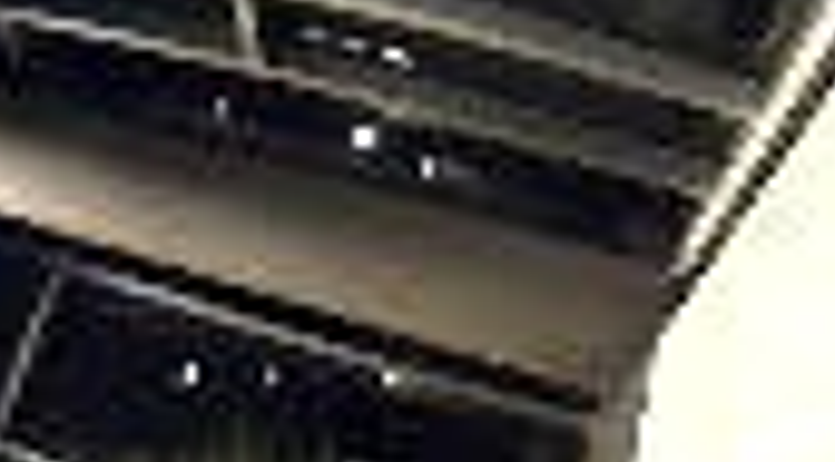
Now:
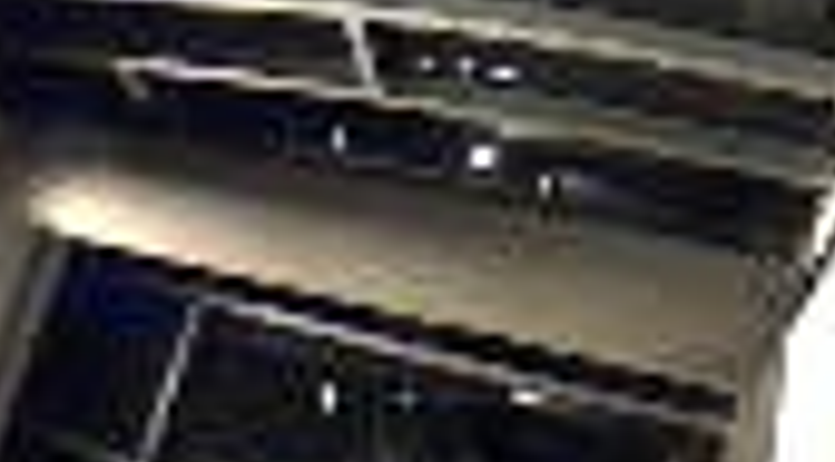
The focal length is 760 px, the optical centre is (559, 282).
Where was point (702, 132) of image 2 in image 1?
[582, 131]
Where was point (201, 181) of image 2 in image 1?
[68, 142]
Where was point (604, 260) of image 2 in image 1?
[473, 250]
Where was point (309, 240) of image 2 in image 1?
[174, 211]
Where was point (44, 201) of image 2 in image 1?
out of view
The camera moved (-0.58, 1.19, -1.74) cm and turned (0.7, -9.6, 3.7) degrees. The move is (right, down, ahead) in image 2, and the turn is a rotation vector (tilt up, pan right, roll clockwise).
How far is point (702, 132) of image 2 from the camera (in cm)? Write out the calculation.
In image 1: (582, 131)
Lens distortion: small
Without the rotation = (582, 131) rotated by (-0.7, 9.6, -3.7) degrees = (701, 133)
Parallax in x = 701 − 702 = -1 px, too small to triangulate
Estimated depth ≈ 268.3 cm
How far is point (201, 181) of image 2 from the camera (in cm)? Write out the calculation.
In image 1: (68, 142)
Lens distortion: too large to triangulate
Estimated depth ≈ 268.5 cm
